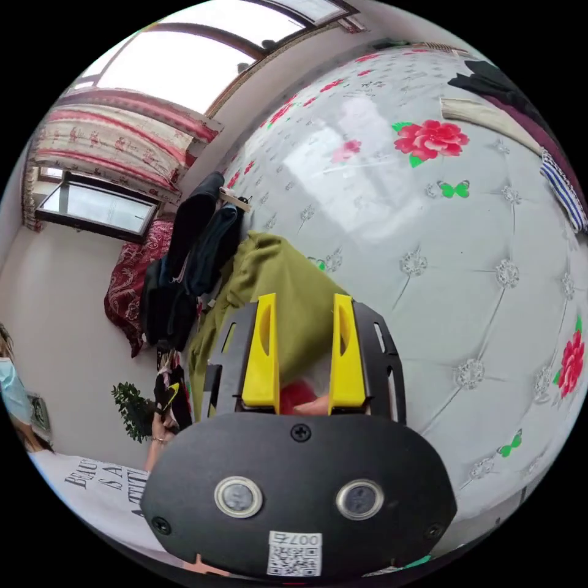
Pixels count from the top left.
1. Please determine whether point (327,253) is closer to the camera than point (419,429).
No
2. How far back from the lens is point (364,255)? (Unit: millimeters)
237 millimeters
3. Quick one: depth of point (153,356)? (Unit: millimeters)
1261 millimeters
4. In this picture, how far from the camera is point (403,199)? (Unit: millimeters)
201 millimeters
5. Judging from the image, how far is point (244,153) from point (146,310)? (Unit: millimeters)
1111 millimeters
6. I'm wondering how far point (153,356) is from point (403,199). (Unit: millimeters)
1982 millimeters
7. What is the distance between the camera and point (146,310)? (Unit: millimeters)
617 millimeters
